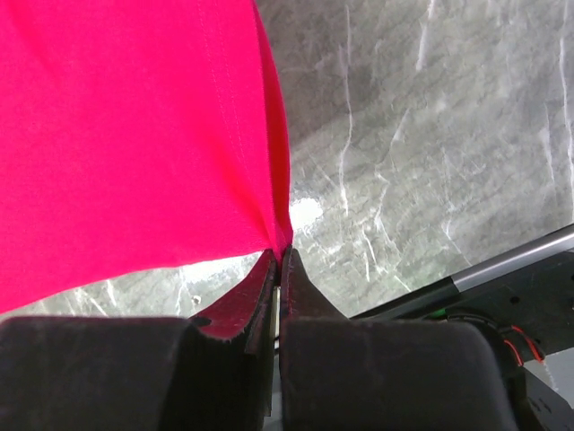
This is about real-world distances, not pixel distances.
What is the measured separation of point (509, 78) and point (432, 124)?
0.049 m

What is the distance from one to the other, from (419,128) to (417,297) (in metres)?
0.126

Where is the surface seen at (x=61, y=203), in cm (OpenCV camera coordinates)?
(-17.5, -0.8, 26.3)

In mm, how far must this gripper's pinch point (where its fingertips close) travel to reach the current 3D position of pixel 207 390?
106

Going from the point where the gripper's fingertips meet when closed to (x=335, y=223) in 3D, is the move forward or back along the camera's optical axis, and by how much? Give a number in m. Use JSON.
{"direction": "forward", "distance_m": 0.108}

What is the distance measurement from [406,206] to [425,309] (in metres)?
0.082

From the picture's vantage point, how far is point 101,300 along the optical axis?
0.317 m

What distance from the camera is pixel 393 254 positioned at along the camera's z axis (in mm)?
258

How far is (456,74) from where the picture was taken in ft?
0.696

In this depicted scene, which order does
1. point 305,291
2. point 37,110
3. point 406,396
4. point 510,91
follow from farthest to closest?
point 37,110, point 510,91, point 305,291, point 406,396

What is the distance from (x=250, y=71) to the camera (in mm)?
183

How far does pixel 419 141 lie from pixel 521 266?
115 millimetres

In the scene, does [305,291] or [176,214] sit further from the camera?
[176,214]

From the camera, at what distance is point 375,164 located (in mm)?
238

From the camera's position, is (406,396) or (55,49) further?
(55,49)

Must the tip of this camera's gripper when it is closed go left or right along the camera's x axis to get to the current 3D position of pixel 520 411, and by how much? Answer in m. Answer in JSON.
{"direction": "right", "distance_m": 0.104}

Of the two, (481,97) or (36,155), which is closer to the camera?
(481,97)

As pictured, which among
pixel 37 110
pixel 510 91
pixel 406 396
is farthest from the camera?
pixel 37 110

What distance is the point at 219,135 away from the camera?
8.45 inches

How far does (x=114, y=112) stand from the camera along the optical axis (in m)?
0.228

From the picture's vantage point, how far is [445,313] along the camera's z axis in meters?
0.253

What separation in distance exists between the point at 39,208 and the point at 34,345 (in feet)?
0.959

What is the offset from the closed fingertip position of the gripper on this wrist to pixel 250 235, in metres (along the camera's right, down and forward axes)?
(-0.026, -0.003, 0.103)

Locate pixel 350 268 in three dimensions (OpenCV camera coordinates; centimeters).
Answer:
(4.2, 4.2, 26.8)

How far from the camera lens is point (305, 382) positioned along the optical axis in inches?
1.19

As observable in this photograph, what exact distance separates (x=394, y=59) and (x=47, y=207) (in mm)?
270

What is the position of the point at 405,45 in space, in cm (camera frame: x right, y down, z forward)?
(6.7, -10.1, 21.1)
